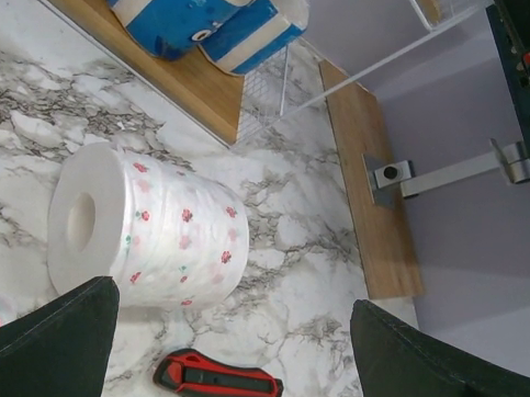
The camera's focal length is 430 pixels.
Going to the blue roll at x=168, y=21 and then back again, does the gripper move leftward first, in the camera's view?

yes

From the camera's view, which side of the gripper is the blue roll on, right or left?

left

